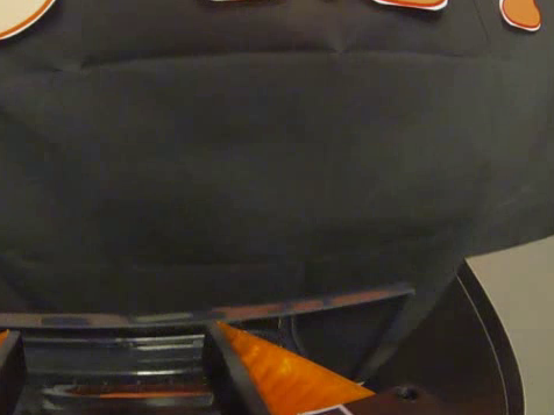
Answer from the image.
(1) depth of the point at (256, 248)
Spell it out.
Solution: Six hundred twenty millimetres.
(2) Now determine: the point at (142, 124) or the point at (116, 281), which is farther from the camera?
Solution: The point at (116, 281).
(3) So how far away from us is the point at (381, 260) in this picture? Spell it out.
Solution: Seven hundred fourteen millimetres.
